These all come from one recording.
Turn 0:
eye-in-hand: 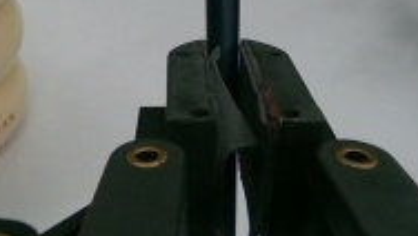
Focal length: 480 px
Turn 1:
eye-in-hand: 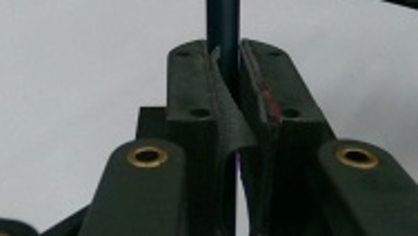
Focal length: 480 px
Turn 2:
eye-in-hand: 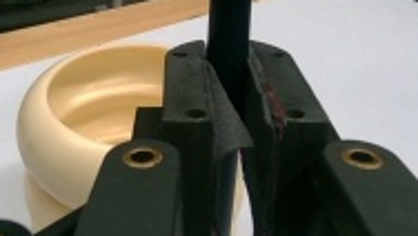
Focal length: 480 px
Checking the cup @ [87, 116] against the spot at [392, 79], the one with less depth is the cup @ [87, 116].
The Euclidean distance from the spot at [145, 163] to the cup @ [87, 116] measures 18.5 cm.
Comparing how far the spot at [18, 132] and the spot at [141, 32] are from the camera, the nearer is the spot at [18, 132].
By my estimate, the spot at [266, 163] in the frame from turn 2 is 8.6 cm from the camera.
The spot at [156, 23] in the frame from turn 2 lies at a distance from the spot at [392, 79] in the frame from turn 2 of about 24.0 cm.
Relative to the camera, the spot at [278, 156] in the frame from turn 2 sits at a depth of 8.1 cm.
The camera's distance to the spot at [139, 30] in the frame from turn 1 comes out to 38.3 cm.
